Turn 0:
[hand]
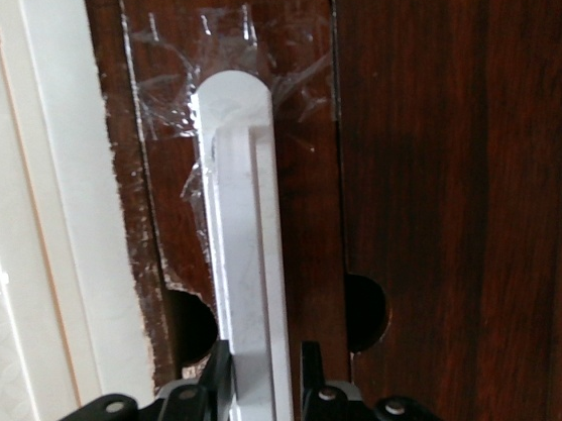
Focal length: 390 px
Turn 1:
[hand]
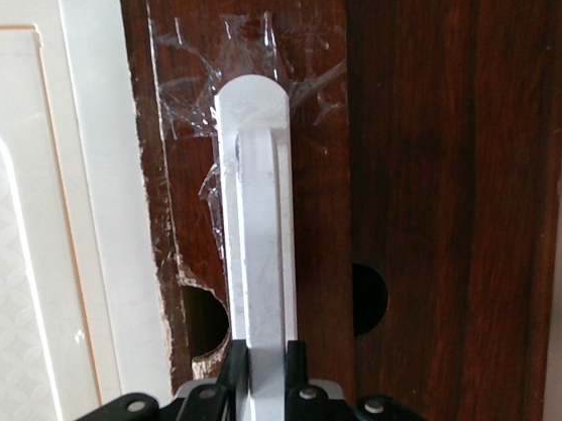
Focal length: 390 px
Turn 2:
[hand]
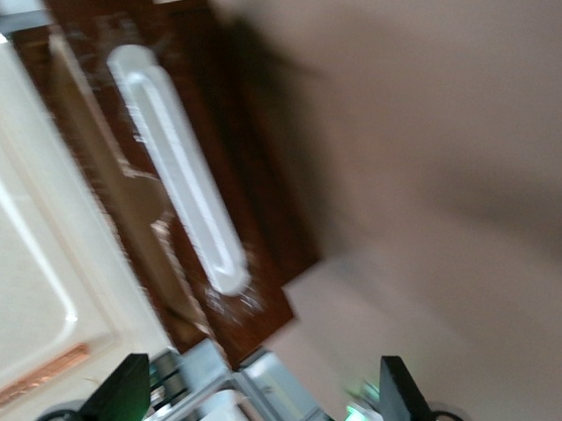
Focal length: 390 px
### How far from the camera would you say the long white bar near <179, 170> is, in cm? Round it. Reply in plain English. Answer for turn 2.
Depth: 31 centimeters.

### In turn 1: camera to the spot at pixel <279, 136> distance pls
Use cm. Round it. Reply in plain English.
About 16 centimeters.

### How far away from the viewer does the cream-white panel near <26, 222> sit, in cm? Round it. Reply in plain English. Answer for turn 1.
19 centimeters from the camera.

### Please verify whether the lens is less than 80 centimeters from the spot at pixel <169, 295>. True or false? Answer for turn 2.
True

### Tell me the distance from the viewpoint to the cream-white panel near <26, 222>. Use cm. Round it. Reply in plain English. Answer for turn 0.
I'd estimate 18 centimeters.

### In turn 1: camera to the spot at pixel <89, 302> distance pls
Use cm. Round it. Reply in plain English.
Approximately 20 centimeters.

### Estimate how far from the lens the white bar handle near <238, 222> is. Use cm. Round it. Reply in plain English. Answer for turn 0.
I'd say 15 centimeters.

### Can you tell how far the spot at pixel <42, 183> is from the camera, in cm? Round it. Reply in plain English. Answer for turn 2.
Somewhere near 37 centimeters.

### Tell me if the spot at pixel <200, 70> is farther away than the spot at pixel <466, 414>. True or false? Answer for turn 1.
False

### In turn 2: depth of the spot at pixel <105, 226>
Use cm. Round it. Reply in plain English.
Somewhere near 40 centimeters.

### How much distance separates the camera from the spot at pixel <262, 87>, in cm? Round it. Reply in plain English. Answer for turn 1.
The camera is 16 centimeters from the spot at pixel <262, 87>.

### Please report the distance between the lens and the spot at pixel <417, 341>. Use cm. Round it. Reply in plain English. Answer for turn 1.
The camera is 21 centimeters from the spot at pixel <417, 341>.

